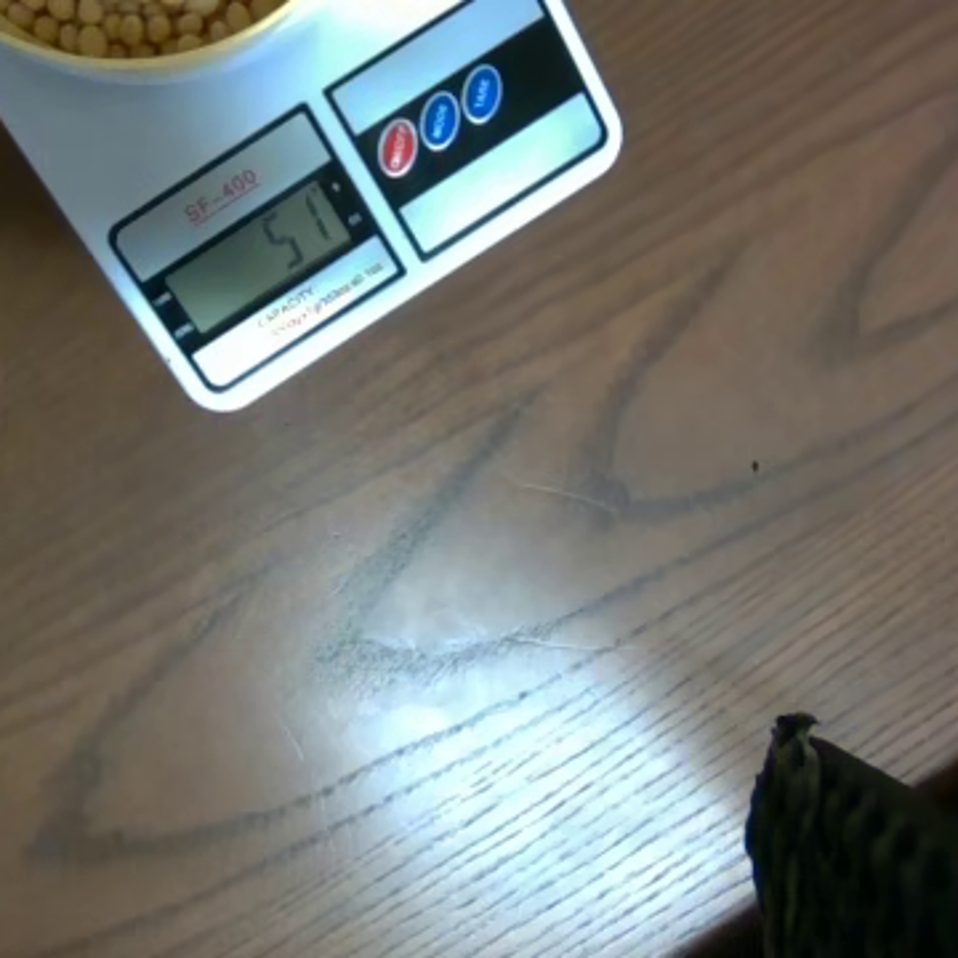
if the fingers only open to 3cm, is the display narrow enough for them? Yes.
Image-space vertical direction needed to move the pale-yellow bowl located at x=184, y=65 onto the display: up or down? Down.
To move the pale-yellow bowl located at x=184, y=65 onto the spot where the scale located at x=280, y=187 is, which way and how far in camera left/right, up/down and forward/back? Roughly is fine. Right 2cm, down 1cm, forward 5cm.
